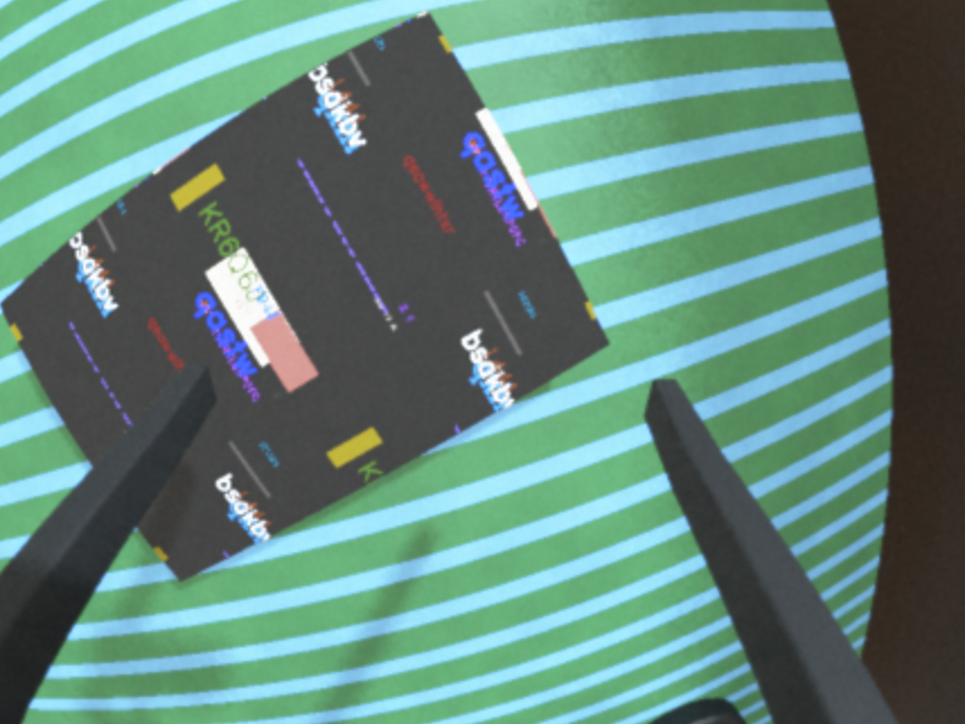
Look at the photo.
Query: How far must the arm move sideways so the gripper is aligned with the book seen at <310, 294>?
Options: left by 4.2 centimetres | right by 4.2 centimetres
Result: left by 4.2 centimetres
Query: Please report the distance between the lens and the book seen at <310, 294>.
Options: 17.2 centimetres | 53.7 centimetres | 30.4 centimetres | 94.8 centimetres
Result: 17.2 centimetres
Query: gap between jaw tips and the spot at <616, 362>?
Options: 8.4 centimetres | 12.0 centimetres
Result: 12.0 centimetres
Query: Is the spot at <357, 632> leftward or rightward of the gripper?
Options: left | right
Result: left
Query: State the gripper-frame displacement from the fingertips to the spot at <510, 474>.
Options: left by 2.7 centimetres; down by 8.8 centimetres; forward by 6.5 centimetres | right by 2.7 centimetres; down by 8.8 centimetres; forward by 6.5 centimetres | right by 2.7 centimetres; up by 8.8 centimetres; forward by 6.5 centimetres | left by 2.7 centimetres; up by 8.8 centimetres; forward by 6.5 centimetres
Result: right by 2.7 centimetres; down by 8.8 centimetres; forward by 6.5 centimetres
